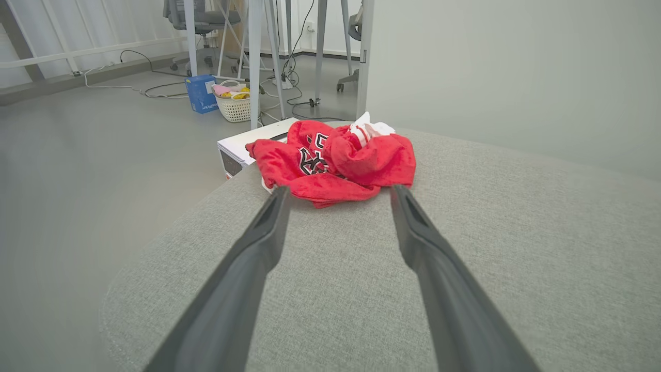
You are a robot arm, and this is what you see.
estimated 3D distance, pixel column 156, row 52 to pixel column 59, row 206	215.1 cm.
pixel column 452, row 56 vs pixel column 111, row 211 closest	Pixel column 452, row 56.
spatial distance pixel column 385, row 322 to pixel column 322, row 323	4.9 cm.
